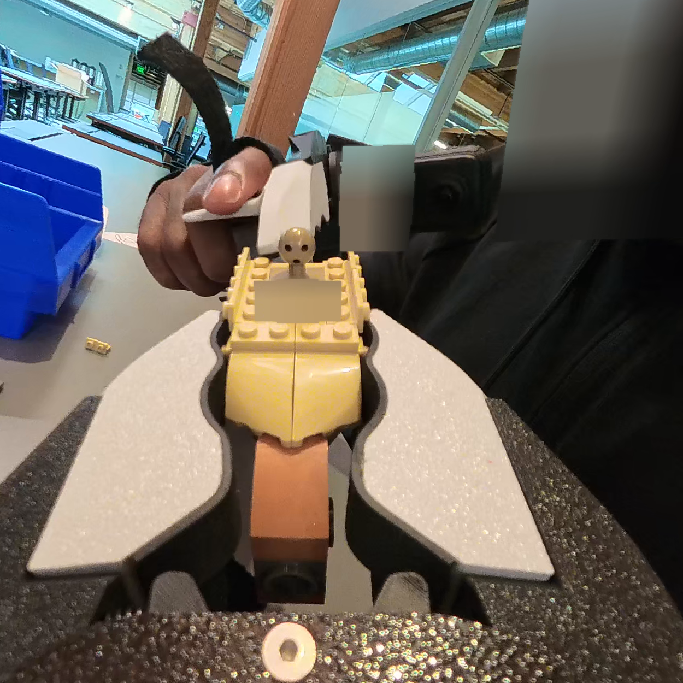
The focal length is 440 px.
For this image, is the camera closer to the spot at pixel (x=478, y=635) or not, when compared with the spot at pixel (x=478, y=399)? yep
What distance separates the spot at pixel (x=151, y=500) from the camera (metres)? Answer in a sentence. It's 0.067 metres away.
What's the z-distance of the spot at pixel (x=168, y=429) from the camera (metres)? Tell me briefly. Somewhere near 0.080 metres.
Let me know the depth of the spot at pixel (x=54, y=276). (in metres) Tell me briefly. 0.262 metres from the camera.
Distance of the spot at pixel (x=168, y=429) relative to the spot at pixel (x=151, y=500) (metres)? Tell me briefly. 0.016 metres or so.
